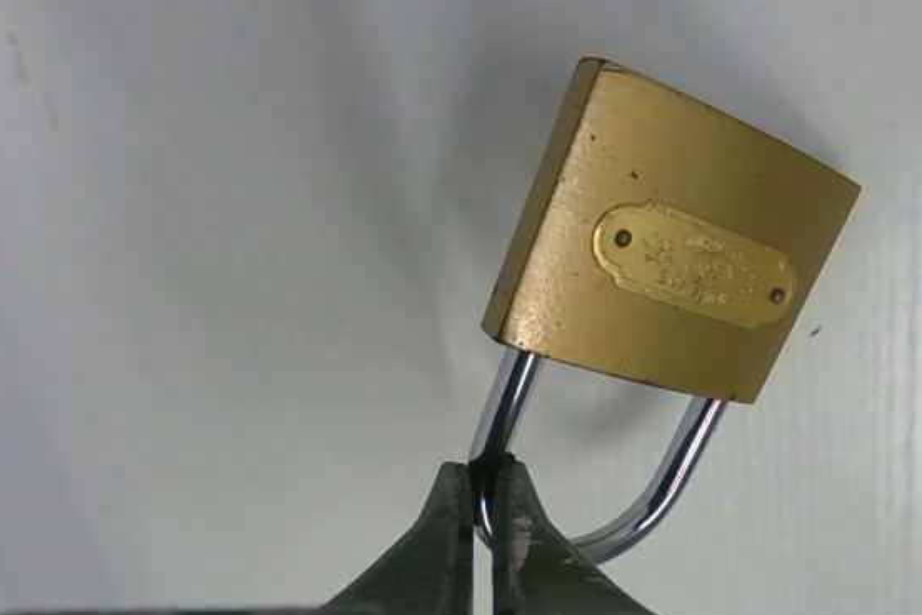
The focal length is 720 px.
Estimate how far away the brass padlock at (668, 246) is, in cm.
12.2
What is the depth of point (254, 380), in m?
0.223
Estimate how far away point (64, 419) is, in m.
0.261
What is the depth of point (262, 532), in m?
0.249
